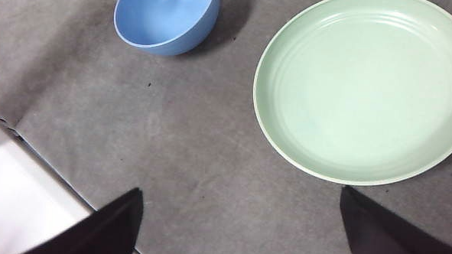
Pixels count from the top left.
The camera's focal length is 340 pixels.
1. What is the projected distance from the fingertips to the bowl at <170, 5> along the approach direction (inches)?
15.5 inches
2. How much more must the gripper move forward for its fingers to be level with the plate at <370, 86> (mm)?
219 millimetres
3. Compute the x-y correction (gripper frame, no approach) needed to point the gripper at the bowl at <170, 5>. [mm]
left by 97 millimetres, up by 41 millimetres
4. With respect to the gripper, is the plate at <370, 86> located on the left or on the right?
right
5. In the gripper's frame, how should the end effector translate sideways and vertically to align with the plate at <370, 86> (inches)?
right by 4.9 inches, down by 0.9 inches
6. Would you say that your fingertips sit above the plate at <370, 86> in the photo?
no
